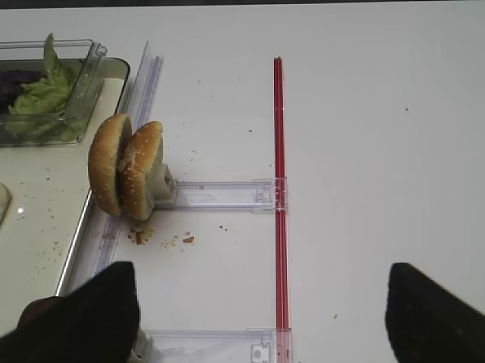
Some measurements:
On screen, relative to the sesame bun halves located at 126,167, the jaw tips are lower.
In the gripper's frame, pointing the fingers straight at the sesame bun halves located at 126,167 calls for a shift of 11.3 centimeters left and 3.6 centimeters down.
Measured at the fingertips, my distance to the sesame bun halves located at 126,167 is 24.7 centimeters.
